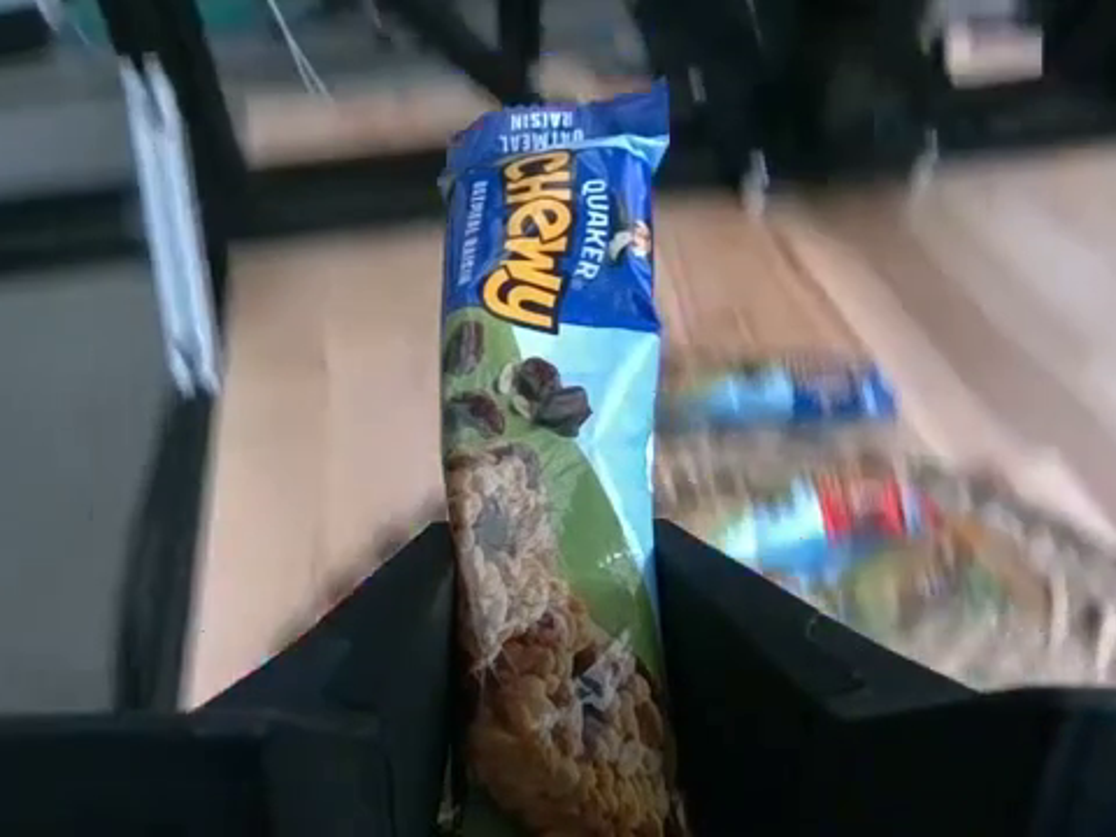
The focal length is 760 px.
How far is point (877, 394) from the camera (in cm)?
32.6
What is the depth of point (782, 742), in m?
0.063
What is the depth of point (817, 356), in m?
0.360
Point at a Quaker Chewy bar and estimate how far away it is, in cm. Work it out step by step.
Position in the image: (549, 352)
Endpoints: (445, 464), (647, 460)
Span in the image = sqrt((647 - 445)^2 + (464 - 460)^2) = 202 px
Physical span: about 2.4 cm
Depth = focal length * physical span / span in the image = 760 * 2.4 / 202 = 9.0 cm
